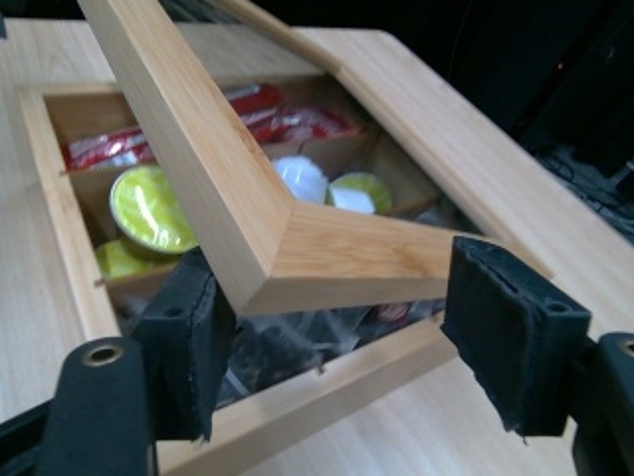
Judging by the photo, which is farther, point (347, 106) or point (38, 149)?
point (347, 106)

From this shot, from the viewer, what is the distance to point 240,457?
0.595 ft

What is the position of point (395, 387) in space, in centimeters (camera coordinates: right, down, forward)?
(4.7, 9.0, 25.9)

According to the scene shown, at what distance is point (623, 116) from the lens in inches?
73.64

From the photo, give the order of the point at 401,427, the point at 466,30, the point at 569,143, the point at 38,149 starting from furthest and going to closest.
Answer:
the point at 569,143 → the point at 466,30 → the point at 401,427 → the point at 38,149

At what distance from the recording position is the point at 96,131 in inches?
10.64

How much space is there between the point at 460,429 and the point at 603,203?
6.344 feet

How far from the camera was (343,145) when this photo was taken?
0.996 ft

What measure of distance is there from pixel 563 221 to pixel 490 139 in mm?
131

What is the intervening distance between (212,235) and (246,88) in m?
0.234

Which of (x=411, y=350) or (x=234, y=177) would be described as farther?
(x=411, y=350)

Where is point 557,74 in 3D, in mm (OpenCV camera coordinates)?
(836, -569, 1515)

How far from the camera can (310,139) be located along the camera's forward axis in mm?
284

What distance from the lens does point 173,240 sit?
209 mm

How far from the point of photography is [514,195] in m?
0.455

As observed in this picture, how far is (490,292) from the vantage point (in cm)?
8.2

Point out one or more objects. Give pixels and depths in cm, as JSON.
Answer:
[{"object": "lid", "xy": [282, 246], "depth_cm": 9.0}]

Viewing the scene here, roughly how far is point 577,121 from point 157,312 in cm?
216.0
